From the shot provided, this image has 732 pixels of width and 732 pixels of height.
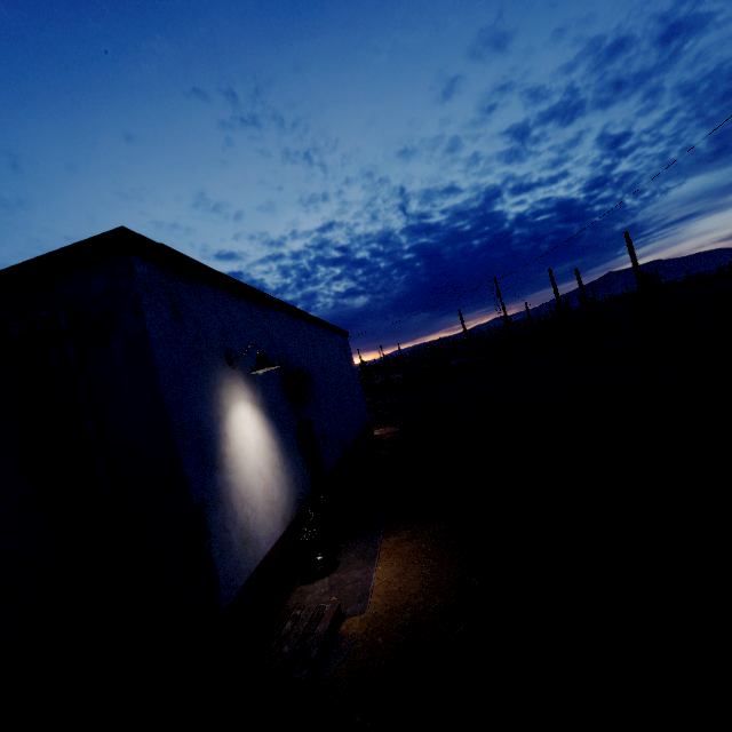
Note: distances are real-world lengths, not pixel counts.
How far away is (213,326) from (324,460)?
4.60 metres

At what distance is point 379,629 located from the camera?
13.7 feet

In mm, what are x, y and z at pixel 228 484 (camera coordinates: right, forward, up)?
(-1758, 4668, -1510)

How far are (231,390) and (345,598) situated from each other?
329cm

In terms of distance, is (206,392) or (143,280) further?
(206,392)

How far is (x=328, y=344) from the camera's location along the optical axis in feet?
42.1

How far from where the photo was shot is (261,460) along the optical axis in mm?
5707

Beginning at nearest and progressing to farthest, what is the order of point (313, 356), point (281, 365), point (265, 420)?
point (265, 420) → point (281, 365) → point (313, 356)

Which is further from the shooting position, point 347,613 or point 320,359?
point 320,359

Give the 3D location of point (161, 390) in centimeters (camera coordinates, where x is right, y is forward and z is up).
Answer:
(-222, 397, -27)

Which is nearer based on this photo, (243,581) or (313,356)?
(243,581)

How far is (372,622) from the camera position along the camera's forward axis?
14.1ft

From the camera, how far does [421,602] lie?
14.6ft

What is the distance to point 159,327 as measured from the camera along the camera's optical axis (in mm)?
4195

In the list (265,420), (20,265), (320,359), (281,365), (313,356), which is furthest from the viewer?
(320,359)

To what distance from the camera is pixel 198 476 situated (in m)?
4.15

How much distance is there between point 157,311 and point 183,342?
49 cm

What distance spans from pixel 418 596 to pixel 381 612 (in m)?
0.49

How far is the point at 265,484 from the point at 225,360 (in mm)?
1986

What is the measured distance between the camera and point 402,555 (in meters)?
5.69

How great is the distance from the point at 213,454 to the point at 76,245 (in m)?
2.78

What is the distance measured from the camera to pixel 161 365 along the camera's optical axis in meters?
4.06

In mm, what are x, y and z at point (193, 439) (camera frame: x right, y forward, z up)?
(-1997, 4246, -856)
